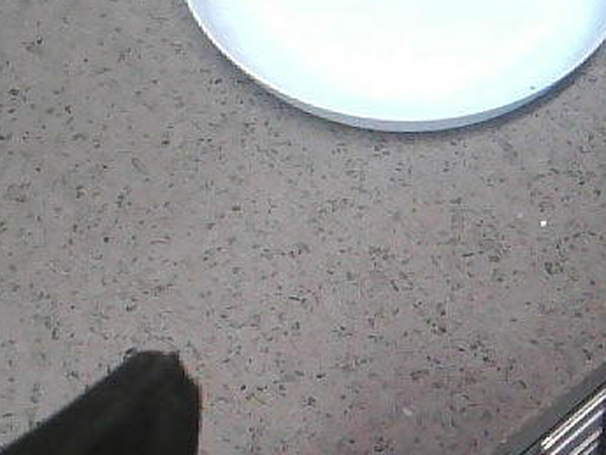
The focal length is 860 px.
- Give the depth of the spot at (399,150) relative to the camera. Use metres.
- approx. 0.321 metres
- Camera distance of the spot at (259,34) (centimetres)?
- approx. 34.7 centimetres
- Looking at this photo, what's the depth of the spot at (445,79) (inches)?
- approx. 13.0 inches
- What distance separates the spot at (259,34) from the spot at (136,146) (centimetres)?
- approx. 6.6 centimetres
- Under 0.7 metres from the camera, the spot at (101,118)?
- yes
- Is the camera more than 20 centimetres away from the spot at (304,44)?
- yes
